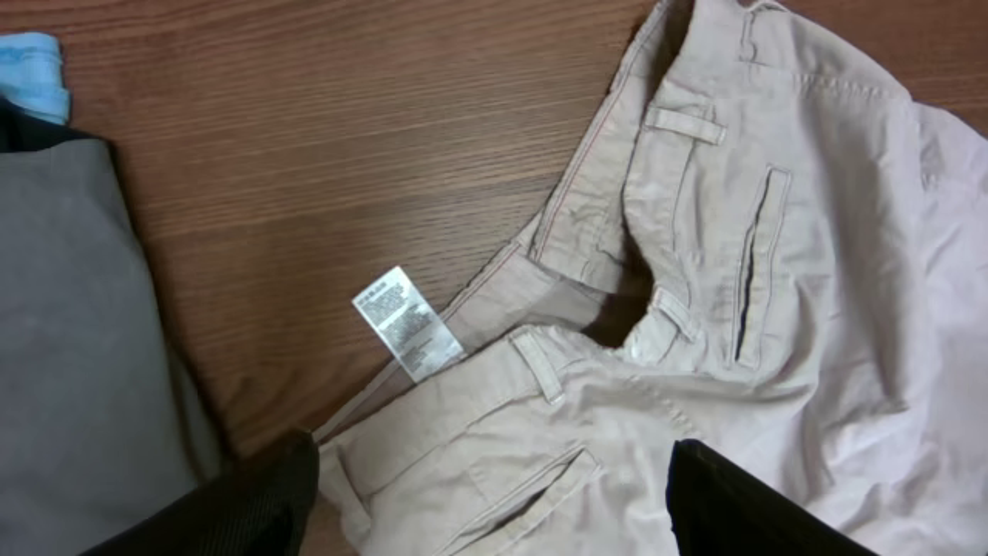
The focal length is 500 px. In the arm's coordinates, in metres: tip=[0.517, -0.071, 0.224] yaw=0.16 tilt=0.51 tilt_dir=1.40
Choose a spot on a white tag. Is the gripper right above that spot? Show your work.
White tag: at (403, 318)
Spot straight below the gripper: (430, 342)
Offset right in the picture ≈ -0.018 m
Offset up in the picture ≈ 0.015 m
Picture right, in the arm's axes = (cos(yaw), sin(yaw)) = (cos(0.16), sin(0.16)) = (0.987, 0.159)
Picture up, in the arm's axes = (-sin(yaw), cos(yaw)) = (-0.159, 0.987)
Move = offset right · picture right + offset up · picture up = -0.018 · (0.987, 0.159) + 0.015 · (-0.159, 0.987) = (-0.020, 0.012) m
Target = tip + move = (0.517, -0.071) + (-0.020, 0.012) = (0.497, -0.059) m
Length of the move = √((-0.020)² + 0.012²) = 0.023 m
Lined up (within 0.02 m)? 0.023 ≥ 0.02, so no
